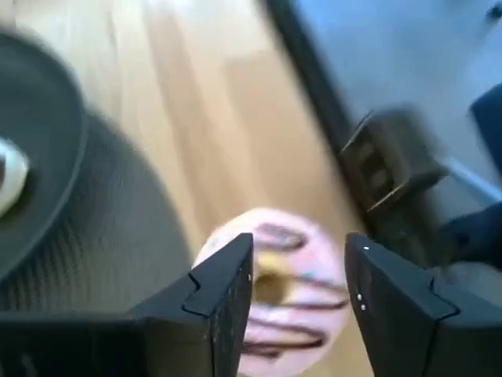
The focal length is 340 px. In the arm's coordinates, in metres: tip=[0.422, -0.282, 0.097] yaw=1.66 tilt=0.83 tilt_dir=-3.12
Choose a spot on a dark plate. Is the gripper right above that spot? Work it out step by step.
Dark plate: pixel (21, 82)
Where the gripper would land: (278, 298)
Error right in the image ~ -0.173 m
Error up in the image ~ 0.135 m
Image right, in the arm's axes = (cos(yaw), sin(yaw)) = (cos(1.66), sin(1.66)) = (-0.089, 0.996)
Image up, in the arm's axes = (-sin(yaw), cos(yaw)) = (-0.996, -0.089)
Move = error right * image right + error up * image up = -0.173 * (-0.089, 0.996) + 0.135 * (-0.996, -0.089) = (-0.119, -0.184) m
Target = tip + move = (0.422, -0.282) + (-0.119, -0.184) = (0.303, -0.466) m
Distance to move = sqrt((-0.119)**2 + (-0.184)**2) = 0.219 m
Lined up (within 0.02 m)? 0.219 >= 0.02, so no
